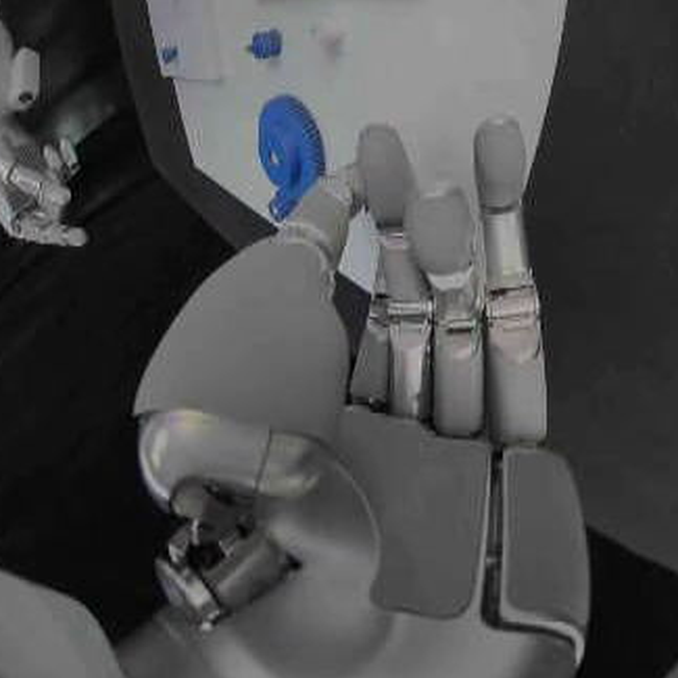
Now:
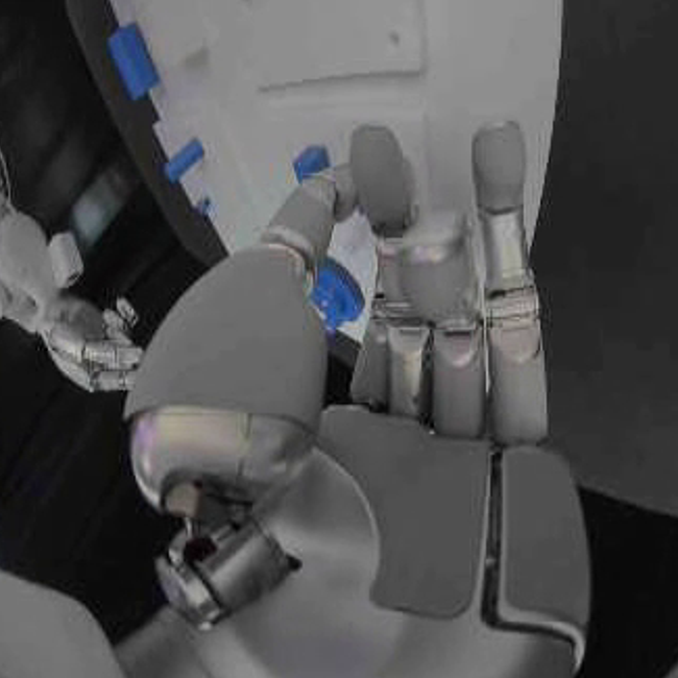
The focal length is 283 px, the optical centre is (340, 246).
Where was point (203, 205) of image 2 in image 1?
[169, 56]
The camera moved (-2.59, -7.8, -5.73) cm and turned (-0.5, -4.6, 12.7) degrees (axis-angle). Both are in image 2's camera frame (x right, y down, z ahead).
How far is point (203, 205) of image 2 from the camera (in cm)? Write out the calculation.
In image 1: (169, 56)
Lens distortion: too large to triangulate
Depth ≈ 29.8 cm
